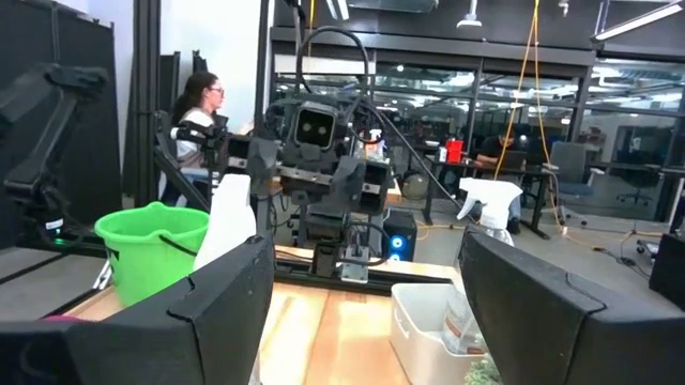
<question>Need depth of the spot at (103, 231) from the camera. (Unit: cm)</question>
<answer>48.7cm</answer>
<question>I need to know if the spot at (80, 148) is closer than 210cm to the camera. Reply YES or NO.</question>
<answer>NO</answer>
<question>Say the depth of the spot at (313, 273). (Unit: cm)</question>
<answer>67.7cm</answer>
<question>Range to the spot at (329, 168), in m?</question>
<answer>0.398m</answer>
